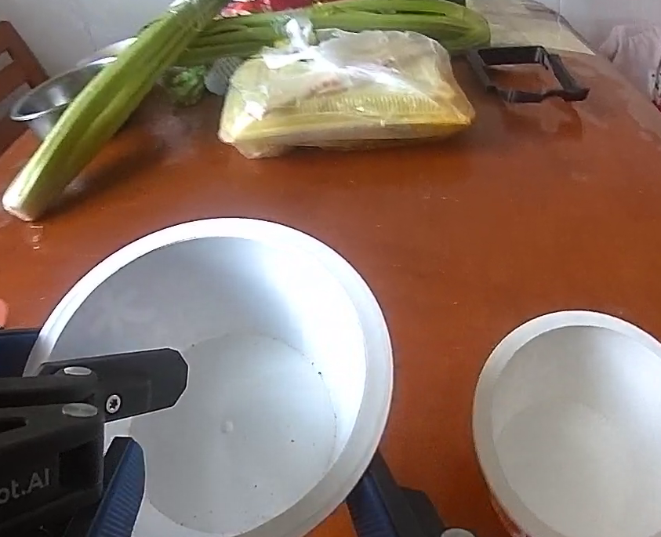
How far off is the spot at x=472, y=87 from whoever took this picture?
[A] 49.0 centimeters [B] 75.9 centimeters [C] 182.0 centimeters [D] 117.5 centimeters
[A]

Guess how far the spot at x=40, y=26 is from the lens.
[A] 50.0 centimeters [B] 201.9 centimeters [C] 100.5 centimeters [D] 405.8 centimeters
[C]

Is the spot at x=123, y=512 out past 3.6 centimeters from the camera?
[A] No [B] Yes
[B]

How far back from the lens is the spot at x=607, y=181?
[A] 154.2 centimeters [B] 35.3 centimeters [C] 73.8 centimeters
[B]

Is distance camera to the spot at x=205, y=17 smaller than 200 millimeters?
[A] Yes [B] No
[B]

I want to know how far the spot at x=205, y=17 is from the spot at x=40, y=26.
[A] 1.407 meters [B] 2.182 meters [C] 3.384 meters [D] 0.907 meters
[D]

